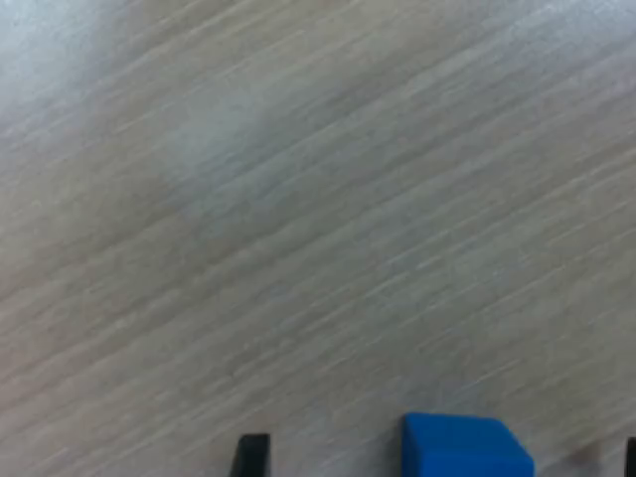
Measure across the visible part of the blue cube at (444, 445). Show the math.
True span ≈ 2.9 cm
Opposite edges: (401, 445), (521, 445)
Span in the image = 521 - 401 = 120 px
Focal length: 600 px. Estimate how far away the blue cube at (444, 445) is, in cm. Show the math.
Distance from the camera = focal length · true span / span in the image = 600 · 2.9 / 120 = 14.5 cm
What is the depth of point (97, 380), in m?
0.158
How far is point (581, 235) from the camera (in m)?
0.156
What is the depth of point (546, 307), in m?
0.158
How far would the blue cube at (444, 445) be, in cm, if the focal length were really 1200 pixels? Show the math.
Distance from the camera = focal length · true span / span in the image = 1200 · 2.9 / 120 = 29.0 cm
